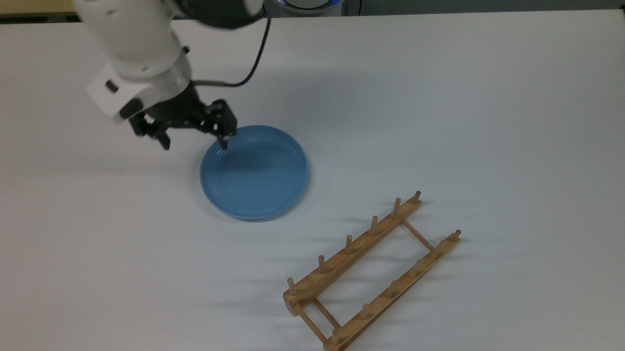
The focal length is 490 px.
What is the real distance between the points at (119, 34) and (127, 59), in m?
0.04
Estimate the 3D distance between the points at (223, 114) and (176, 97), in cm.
7.8
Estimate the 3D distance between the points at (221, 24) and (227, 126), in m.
0.18
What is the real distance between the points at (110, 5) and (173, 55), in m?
0.10
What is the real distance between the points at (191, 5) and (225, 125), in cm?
20.1
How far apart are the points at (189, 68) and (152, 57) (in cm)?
7.5
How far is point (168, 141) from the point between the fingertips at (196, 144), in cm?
4.4
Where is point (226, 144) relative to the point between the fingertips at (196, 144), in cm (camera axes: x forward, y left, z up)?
-1.1, -5.2, -0.2
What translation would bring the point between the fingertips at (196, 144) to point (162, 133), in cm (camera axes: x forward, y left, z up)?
-6.1, 3.2, 0.9
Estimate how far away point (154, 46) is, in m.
0.55
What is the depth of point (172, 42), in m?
0.58
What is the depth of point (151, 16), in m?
0.52
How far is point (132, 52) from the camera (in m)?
0.54
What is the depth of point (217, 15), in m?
0.56
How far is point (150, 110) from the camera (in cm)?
65.7
